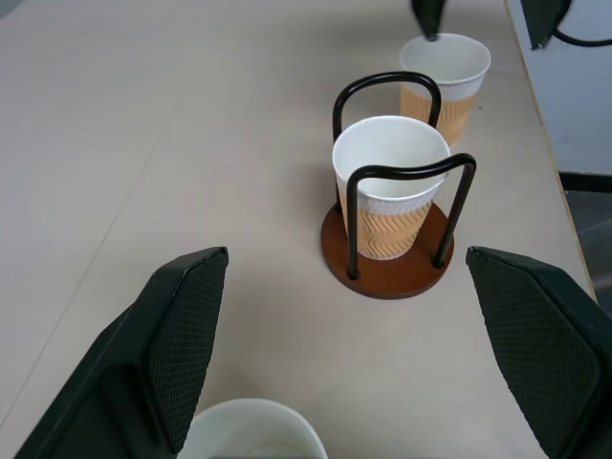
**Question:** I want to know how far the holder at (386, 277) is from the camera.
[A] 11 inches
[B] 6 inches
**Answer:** A

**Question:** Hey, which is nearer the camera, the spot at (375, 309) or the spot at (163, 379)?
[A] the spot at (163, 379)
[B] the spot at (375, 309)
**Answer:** A

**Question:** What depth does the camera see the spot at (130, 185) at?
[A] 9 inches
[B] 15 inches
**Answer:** B

